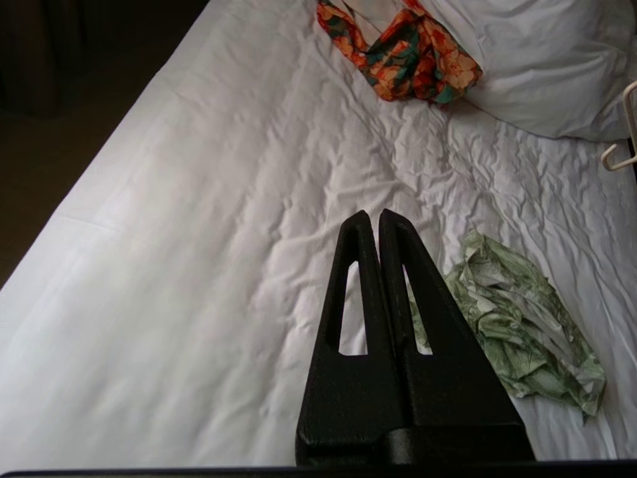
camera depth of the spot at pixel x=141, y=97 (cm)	73
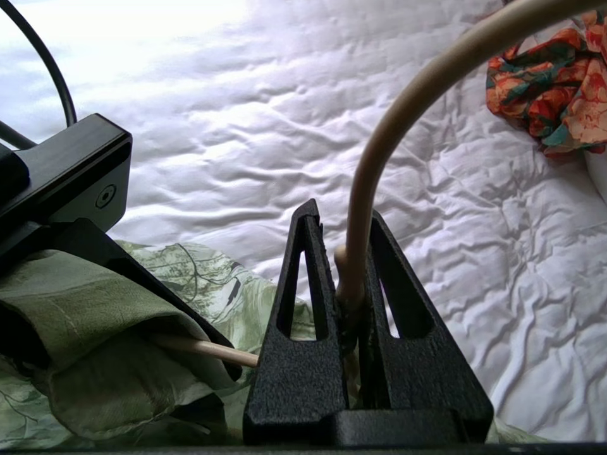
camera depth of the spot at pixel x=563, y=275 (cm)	67
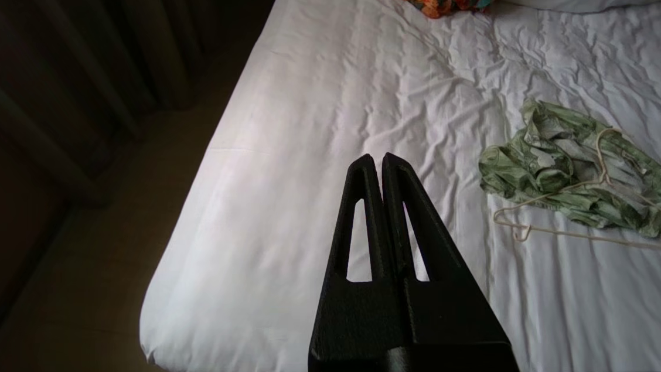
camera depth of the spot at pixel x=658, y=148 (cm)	77
